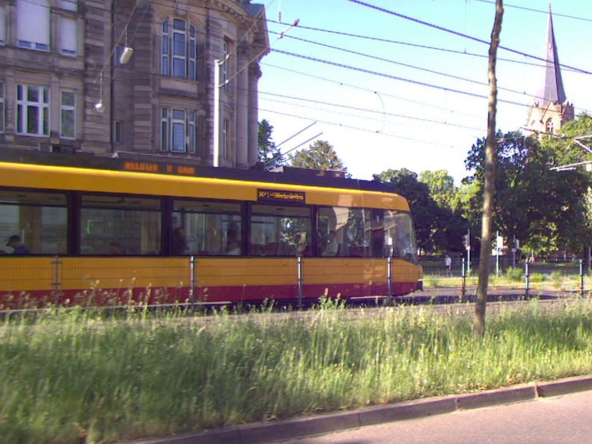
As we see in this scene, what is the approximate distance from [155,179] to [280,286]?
12.1ft

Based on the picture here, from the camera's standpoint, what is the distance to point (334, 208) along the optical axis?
17169 millimetres

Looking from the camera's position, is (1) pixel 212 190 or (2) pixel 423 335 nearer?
(2) pixel 423 335

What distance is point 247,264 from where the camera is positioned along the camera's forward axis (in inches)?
531

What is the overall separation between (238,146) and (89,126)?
1012 centimetres

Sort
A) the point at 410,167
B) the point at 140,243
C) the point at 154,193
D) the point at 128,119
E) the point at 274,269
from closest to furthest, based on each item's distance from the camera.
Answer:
the point at 140,243
the point at 274,269
the point at 154,193
the point at 128,119
the point at 410,167

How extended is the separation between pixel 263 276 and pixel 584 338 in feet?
27.4

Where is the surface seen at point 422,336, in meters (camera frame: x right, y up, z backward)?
(1.47, -1.28, -6.33)

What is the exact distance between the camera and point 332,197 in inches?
573

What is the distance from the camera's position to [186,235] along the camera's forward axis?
13.0 meters

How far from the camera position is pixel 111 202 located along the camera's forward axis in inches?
493

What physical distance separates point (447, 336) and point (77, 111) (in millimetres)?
31673

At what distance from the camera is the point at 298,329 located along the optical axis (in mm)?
6532

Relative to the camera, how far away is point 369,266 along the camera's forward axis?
1484 centimetres

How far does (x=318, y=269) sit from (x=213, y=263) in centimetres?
266

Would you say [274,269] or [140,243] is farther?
[274,269]

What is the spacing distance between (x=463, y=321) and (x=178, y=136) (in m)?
36.2

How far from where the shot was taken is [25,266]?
11723 millimetres

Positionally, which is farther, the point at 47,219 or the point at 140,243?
the point at 47,219

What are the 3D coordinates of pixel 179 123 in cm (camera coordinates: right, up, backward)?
(-799, 656, -4132)

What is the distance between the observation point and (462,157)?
178 ft

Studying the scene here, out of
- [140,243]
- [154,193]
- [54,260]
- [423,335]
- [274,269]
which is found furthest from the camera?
[154,193]

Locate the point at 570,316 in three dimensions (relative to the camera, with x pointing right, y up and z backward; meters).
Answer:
(3.94, -1.29, -7.54)
